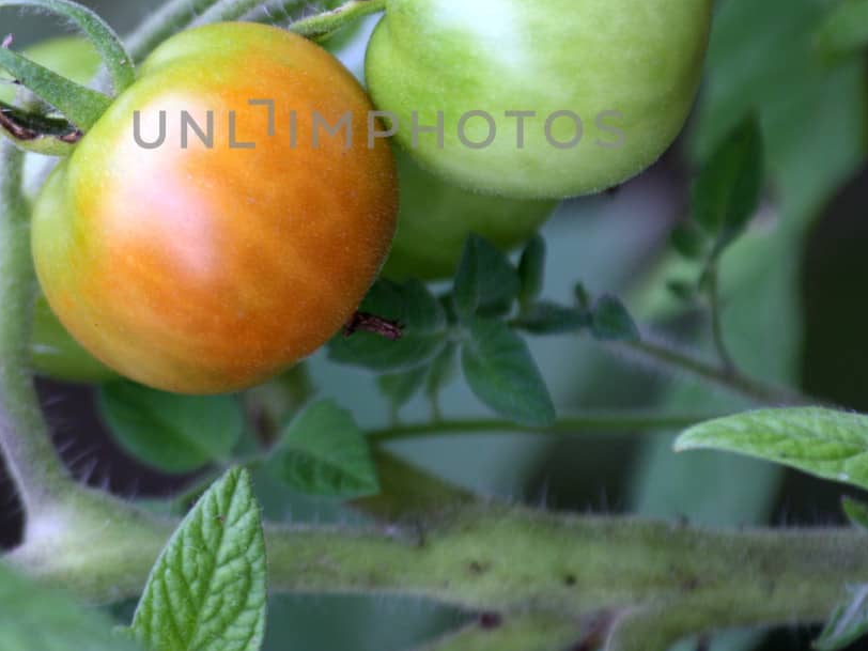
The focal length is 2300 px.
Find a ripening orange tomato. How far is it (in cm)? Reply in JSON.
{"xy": [220, 212], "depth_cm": 29.6}
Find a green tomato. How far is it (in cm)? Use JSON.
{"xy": [540, 13], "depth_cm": 28.7}
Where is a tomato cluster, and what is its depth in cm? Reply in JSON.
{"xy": [463, 24], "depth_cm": 29.0}
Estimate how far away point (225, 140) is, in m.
0.29
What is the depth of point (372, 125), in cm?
30.9
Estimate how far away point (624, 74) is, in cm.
28.8
